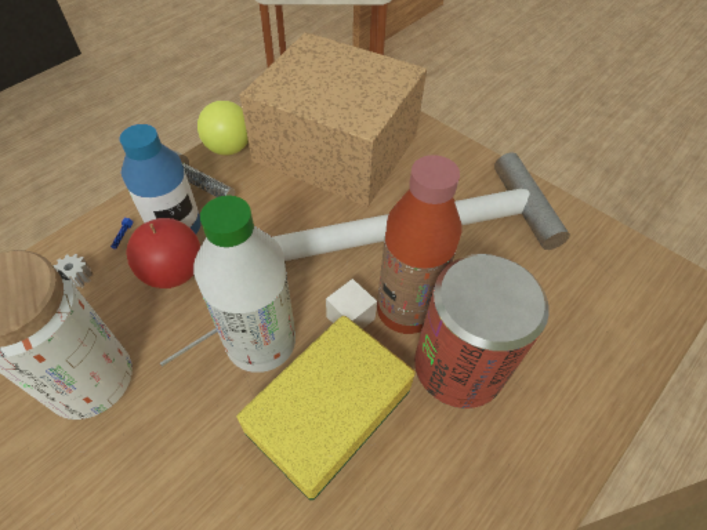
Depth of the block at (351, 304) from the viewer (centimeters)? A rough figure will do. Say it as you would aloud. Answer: forty-one centimetres
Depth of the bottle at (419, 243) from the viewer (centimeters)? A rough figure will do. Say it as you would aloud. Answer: thirty-four centimetres
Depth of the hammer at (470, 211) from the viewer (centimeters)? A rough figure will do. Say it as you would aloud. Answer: forty-nine centimetres
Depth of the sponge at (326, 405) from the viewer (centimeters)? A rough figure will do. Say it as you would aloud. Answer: thirty-five centimetres
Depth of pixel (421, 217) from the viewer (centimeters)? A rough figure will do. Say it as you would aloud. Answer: thirty-three centimetres
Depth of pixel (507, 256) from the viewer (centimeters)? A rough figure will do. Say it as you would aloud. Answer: forty-eight centimetres
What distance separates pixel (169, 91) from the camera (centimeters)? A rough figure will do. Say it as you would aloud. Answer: two hundred three centimetres
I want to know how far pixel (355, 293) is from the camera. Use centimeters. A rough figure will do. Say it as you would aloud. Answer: forty-two centimetres
